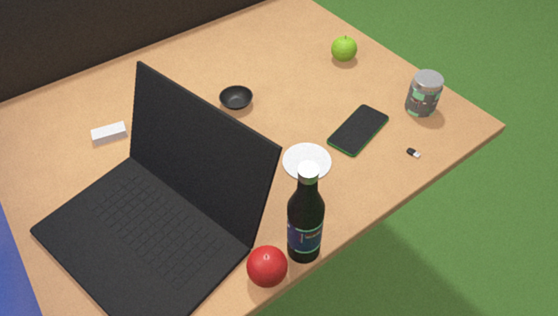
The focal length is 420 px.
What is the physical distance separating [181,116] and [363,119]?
0.424 meters

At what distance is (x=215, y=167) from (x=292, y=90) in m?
0.386

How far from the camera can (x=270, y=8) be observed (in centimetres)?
129.0

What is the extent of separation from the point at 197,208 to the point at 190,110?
0.192 meters

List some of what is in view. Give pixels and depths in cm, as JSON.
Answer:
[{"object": "block", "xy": [109, 133], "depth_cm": 92.1}, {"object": "bottle", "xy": [305, 216], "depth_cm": 62.4}, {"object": "laptop", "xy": [165, 208], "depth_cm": 80.1}, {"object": "jar", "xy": [424, 93], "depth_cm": 91.2}]

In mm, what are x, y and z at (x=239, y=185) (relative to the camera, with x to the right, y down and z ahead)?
(-67, 48, 712)

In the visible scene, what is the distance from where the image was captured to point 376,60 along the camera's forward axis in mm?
1114

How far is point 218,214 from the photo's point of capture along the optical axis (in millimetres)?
766

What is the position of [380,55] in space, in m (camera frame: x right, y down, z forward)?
(0.276, -0.279, 1.128)

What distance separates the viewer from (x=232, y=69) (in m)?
1.096

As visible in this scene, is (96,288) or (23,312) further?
(96,288)

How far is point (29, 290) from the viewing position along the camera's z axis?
69.0 centimetres

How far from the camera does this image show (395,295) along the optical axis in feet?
4.638

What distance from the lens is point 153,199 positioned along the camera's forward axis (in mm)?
815

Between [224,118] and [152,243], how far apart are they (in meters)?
0.267

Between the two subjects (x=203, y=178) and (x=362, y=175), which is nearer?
(x=203, y=178)

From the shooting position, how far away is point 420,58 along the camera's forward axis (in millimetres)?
2266

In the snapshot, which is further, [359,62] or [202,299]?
[359,62]
